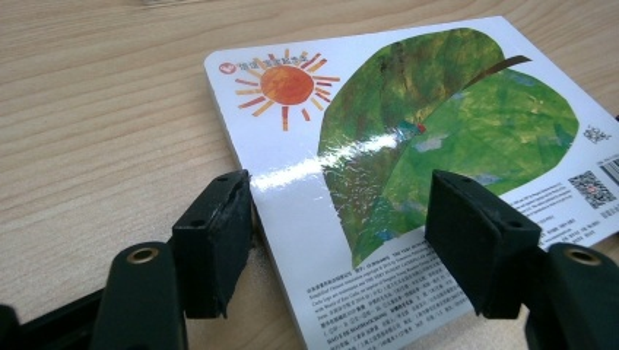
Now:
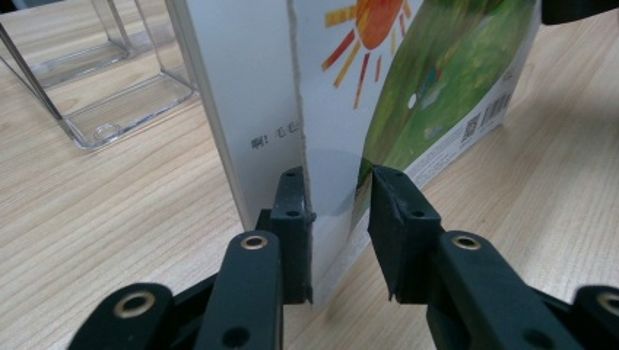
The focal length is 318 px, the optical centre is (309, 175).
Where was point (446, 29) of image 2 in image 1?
moved
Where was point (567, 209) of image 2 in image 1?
out of view
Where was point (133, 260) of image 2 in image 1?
[168, 140]
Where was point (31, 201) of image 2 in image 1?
[67, 39]
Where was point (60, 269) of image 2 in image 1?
[89, 123]
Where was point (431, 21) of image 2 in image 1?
moved
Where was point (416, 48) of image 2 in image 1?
moved
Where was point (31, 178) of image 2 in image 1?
[71, 13]
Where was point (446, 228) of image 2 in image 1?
hidden
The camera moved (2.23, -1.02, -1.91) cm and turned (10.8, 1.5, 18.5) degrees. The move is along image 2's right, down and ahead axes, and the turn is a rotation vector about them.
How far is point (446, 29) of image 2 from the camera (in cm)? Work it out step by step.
Same point in image 1: it moved, so can't triangulate
Depth by eye ~ 9.4 cm
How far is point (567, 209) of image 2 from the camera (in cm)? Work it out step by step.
Same point in image 1: out of view, so can't triangulate
Depth by eye ~ 16.0 cm
